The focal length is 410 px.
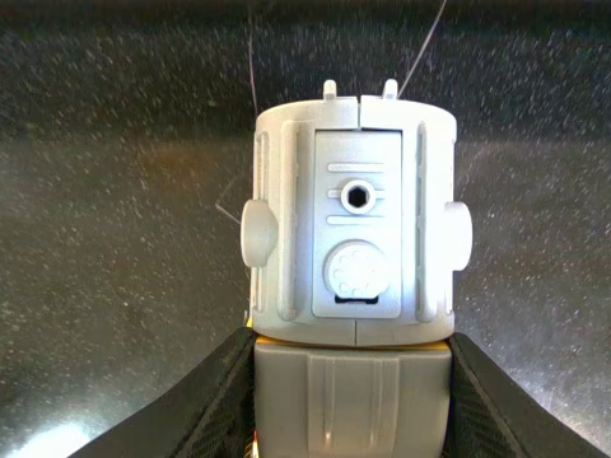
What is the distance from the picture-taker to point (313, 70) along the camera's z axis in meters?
0.237

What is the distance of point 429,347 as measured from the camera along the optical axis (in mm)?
84

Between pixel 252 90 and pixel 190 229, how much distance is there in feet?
0.282

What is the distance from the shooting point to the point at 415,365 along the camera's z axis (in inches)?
3.21

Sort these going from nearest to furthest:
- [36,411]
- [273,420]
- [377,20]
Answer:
[273,420] < [36,411] < [377,20]

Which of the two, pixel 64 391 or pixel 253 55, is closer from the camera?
pixel 64 391

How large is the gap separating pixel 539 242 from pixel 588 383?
75 millimetres

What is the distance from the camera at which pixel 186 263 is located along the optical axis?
0.730 feet

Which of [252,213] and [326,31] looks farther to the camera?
[326,31]

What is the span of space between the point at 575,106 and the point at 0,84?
1.086ft

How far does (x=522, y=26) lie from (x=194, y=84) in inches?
7.71

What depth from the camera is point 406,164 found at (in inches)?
3.28

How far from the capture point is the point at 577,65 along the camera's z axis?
23.0 centimetres

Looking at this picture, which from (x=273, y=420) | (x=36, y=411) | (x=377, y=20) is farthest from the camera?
(x=377, y=20)

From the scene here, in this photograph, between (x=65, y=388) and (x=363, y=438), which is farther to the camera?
(x=65, y=388)

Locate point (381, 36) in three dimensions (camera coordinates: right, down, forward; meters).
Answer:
(0.045, -0.113, 0.239)

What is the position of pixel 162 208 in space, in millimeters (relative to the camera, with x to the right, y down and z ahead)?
(-77, -11, 228)

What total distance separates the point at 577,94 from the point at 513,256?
4.06 inches

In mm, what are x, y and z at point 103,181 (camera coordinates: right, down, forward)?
(-111, -26, 233)

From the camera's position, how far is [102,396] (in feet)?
0.702

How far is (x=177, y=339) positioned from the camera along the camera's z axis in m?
0.216

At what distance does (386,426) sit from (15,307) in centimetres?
22.1

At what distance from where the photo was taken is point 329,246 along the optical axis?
0.271ft
